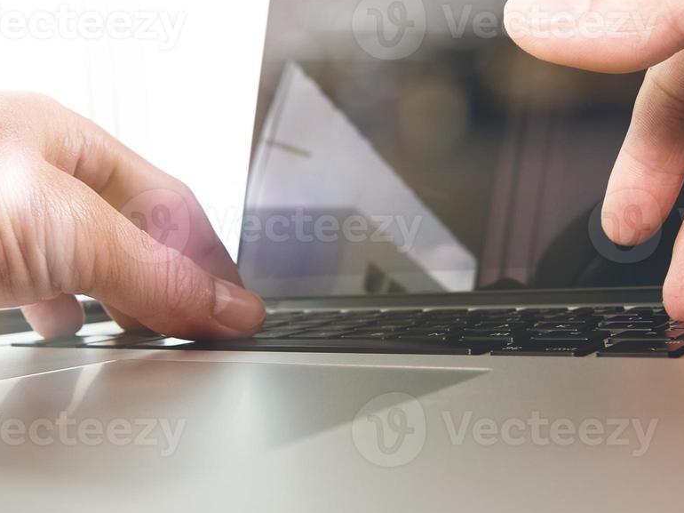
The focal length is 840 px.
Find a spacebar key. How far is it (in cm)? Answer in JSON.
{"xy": [328, 347], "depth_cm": 23.4}
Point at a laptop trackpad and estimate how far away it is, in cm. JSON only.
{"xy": [136, 417], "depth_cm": 16.4}
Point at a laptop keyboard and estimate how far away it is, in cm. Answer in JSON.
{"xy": [616, 333], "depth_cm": 23.0}
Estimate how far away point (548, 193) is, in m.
0.35
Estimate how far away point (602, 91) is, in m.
0.34
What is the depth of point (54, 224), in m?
0.23
